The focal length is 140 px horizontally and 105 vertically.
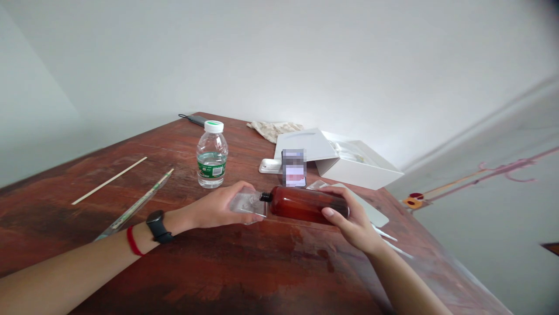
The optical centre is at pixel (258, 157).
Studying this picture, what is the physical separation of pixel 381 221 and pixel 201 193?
1.542ft

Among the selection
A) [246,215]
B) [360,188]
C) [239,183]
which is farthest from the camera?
[360,188]

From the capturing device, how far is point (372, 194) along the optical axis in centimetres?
47.0

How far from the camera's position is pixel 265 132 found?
72.8cm

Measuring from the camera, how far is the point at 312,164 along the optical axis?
575mm

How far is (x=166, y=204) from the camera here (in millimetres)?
295

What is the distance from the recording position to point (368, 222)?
21.6 cm

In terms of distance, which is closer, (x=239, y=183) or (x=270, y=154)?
(x=239, y=183)

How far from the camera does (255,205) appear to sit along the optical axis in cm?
27.5

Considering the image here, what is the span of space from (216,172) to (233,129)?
0.493 meters

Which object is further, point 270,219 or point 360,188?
point 360,188

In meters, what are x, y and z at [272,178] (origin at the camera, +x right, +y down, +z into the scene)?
(0.045, 0.091, 0.438)

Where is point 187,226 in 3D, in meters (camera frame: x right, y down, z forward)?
(-0.113, 0.147, 0.218)

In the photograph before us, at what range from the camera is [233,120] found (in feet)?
2.828

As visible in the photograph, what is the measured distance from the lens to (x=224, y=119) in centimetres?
85.3

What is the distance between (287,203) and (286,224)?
131mm

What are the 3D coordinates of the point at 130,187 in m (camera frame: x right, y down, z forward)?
(-0.286, 0.090, 0.305)

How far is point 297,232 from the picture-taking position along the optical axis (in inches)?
11.76

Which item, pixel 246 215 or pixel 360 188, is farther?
pixel 360 188

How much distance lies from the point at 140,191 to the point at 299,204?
33.9cm

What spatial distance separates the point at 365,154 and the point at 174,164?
741 mm

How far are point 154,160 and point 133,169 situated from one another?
5.9 cm

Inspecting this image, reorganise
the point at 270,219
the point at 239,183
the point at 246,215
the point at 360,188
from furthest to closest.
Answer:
the point at 360,188
the point at 270,219
the point at 239,183
the point at 246,215
